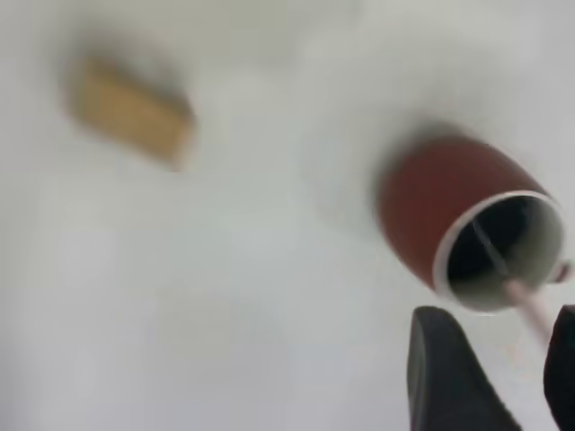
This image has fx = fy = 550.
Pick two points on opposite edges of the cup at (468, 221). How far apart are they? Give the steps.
True span ≈ 12.2 cm
Endpoints: (401, 157), (537, 287)
Apparent span = sqrt((537 - 401)^2 + (287 - 157)^2) = 188 px
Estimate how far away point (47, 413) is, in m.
0.416
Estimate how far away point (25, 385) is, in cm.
40.2
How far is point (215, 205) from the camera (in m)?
0.377
